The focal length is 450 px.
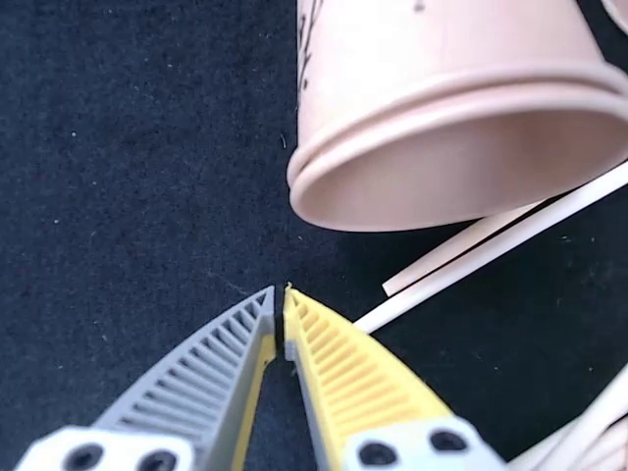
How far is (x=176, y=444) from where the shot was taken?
73mm

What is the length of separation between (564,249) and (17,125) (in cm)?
18.1

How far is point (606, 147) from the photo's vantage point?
101 millimetres

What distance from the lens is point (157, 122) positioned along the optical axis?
146 mm

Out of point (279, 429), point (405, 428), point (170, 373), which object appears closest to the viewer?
point (405, 428)

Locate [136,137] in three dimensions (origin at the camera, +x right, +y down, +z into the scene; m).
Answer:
(-0.054, -0.030, 0.146)

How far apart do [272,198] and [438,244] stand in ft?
0.181

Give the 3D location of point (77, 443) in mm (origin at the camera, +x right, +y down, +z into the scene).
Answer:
(-36, 34, 72)

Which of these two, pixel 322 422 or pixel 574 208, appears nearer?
pixel 322 422

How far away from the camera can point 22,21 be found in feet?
0.494

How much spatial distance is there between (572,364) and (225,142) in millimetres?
130

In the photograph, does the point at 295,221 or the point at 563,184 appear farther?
the point at 295,221

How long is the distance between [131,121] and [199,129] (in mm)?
22

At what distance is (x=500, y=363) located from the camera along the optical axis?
139mm

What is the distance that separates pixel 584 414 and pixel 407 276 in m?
0.067

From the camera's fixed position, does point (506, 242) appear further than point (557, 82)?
Yes

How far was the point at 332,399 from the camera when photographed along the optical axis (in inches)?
3.59

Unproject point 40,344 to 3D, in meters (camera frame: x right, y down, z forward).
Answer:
(-0.082, 0.036, 0.139)

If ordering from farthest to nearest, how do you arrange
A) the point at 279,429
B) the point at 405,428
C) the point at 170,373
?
the point at 279,429 > the point at 170,373 > the point at 405,428

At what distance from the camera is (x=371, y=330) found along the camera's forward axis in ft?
0.458

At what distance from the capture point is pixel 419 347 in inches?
5.48

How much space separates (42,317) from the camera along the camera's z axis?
0.459 ft
